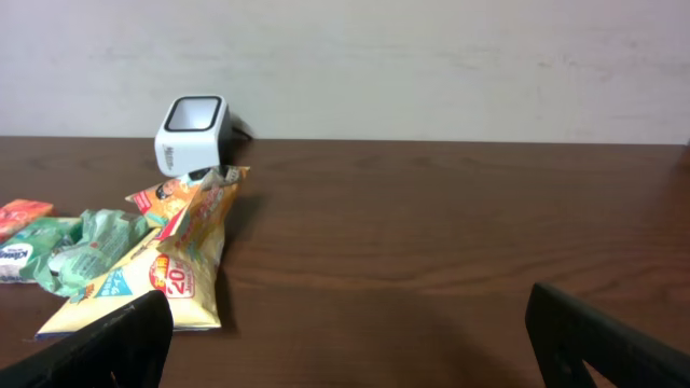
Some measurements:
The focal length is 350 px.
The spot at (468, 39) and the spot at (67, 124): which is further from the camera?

Of the spot at (468, 39) and the spot at (67, 124), the more remote from the camera is the spot at (67, 124).

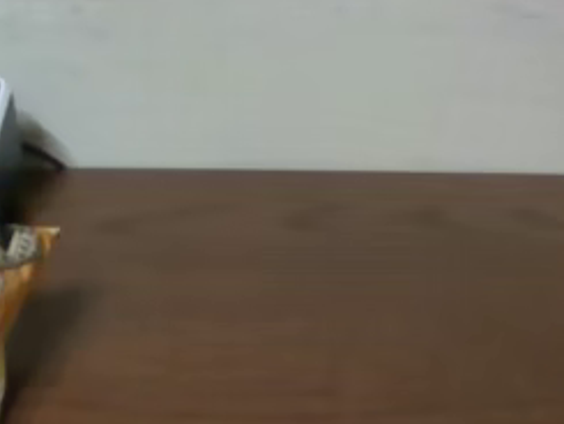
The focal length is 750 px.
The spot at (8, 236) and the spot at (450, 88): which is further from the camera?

Of the spot at (8, 236) and the spot at (450, 88), the more remote from the camera is the spot at (450, 88).

